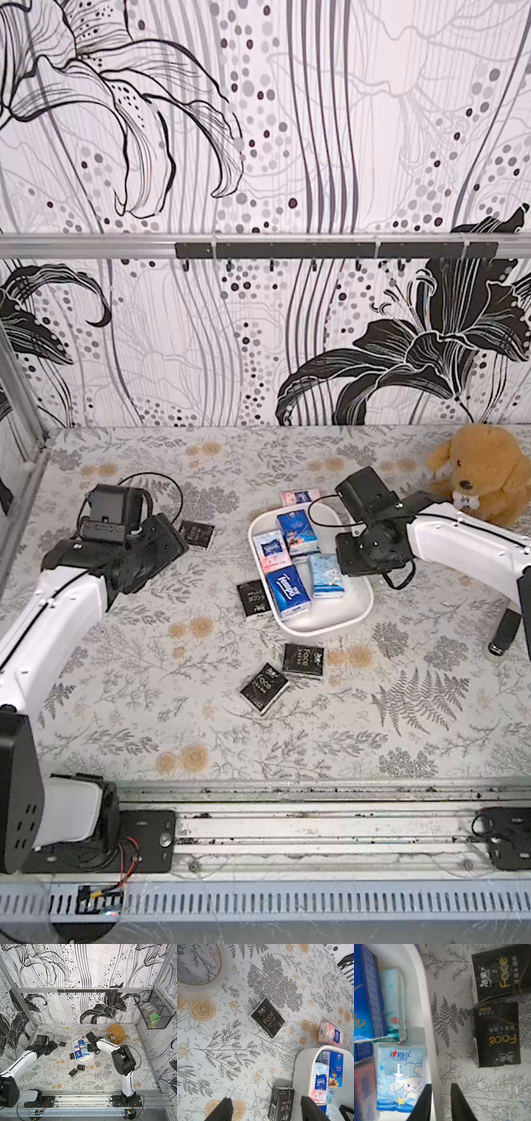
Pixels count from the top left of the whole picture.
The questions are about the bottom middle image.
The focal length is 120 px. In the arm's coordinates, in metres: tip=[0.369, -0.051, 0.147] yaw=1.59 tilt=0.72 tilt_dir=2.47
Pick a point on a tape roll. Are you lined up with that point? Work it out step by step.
Tape roll: pixel (186, 961)
Where the gripper would land if it went straight down: (228, 1069)
Gap right in the image ≈ -0.070 m
Gap up in the image ≈ 0.168 m
Image right, in the arm's axes = (cos(yaw), sin(yaw)) = (cos(1.59), sin(1.59)) = (-0.019, 1.000)
Image up, in the arm's axes = (-sin(yaw), cos(yaw)) = (-1.000, -0.019)
Move = gap right × image right + gap up × image up = -0.070 × (-0.019, 1.000) + 0.168 × (-1.000, -0.019) = (-0.167, -0.073) m
Target = tip + move = (0.369, -0.051) + (-0.167, -0.073) = (0.202, -0.124) m
Distance to move = √((-0.167)² + (-0.073)²) = 0.182 m
Lined up (within 0.02 m)? 0.182 ≥ 0.02, so no
